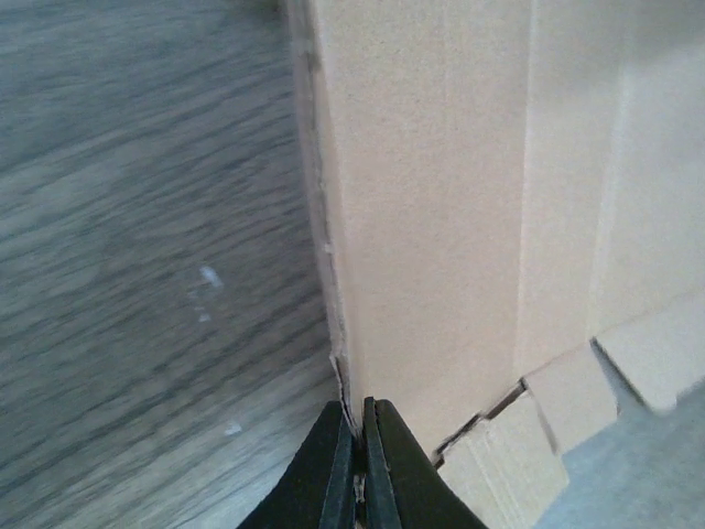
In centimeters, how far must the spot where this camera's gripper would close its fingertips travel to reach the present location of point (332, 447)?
2.7

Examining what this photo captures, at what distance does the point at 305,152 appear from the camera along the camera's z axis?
206 mm

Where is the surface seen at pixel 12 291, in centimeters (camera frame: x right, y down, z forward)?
(-13.5, 0.9, 16.7)

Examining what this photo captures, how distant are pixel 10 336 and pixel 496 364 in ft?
0.668

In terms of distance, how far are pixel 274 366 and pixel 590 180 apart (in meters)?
0.170

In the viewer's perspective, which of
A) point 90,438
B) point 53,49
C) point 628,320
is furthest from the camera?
point 628,320

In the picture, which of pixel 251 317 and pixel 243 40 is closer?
pixel 251 317

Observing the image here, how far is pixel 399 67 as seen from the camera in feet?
0.521

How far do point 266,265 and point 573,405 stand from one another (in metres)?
0.160

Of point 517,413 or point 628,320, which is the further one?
point 628,320

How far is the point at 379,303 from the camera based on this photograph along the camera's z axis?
0.162 m

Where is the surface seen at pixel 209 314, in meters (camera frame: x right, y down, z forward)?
(-0.062, 0.020, 0.182)

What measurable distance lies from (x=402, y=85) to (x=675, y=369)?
0.668 ft

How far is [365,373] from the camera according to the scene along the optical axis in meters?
0.159

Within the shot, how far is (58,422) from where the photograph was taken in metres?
0.162

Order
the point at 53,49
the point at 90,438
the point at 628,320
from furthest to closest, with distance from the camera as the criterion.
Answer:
the point at 628,320, the point at 53,49, the point at 90,438

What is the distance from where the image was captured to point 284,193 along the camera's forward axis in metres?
0.200

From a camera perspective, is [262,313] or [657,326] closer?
[262,313]

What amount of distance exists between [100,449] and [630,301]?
0.250 metres

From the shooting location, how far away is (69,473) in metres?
0.160

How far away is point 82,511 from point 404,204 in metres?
0.166

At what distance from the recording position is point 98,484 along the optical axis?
161 mm

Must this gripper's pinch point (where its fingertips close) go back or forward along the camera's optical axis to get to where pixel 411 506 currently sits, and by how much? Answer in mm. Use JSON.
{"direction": "back", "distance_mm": 42}

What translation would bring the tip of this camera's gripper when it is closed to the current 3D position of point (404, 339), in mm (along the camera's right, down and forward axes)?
(18, -6, 76)

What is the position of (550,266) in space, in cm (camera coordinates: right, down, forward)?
(9.3, -0.1, 20.8)

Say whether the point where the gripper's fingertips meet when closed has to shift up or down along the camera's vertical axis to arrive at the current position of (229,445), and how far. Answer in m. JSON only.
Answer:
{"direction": "down", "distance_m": 0.037}

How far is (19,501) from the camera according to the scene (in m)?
0.155
